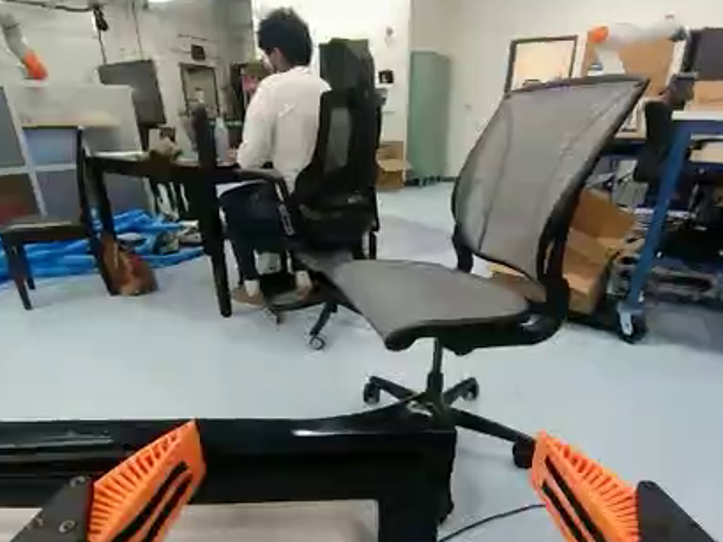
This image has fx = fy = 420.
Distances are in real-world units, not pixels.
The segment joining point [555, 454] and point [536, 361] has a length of 1.9 meters.
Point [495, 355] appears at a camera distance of 1.9 meters.
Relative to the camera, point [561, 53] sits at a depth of 7.0 meters.
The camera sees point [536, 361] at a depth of 1.9 meters.
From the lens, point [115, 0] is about 7.9 meters away.
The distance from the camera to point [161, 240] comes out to 3.4 meters.
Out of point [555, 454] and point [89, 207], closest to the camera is point [555, 454].
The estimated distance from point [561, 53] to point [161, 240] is 6.5 meters.
